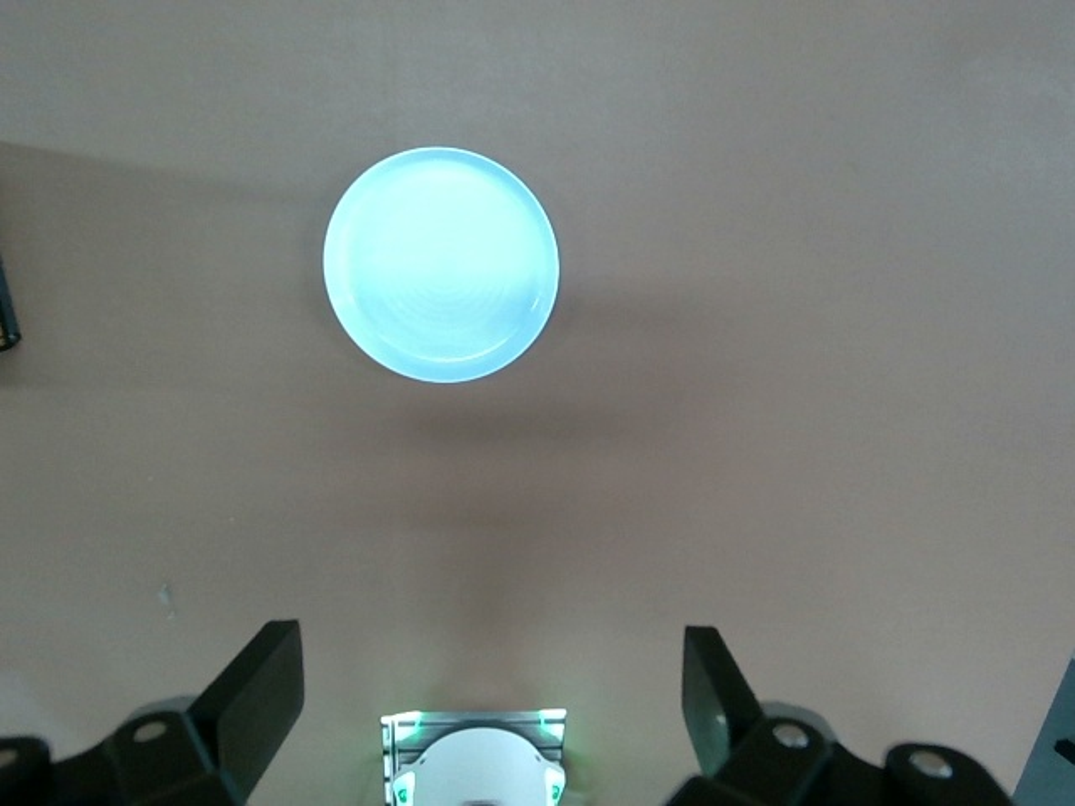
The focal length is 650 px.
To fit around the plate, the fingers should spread 187 mm.
